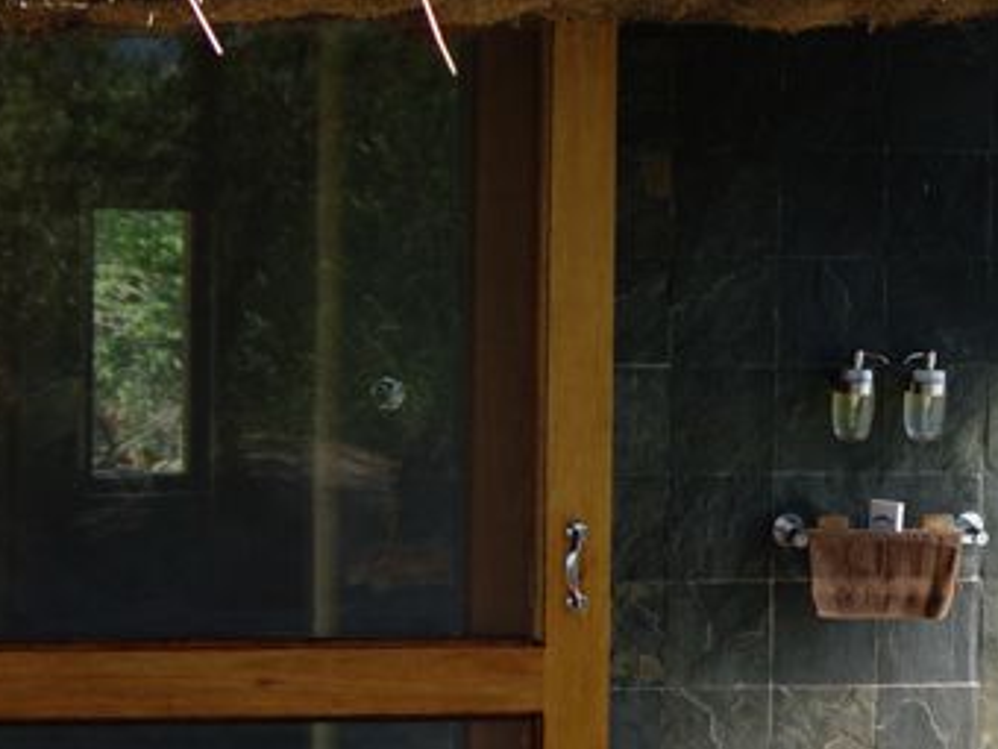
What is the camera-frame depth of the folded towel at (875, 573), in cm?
590.2
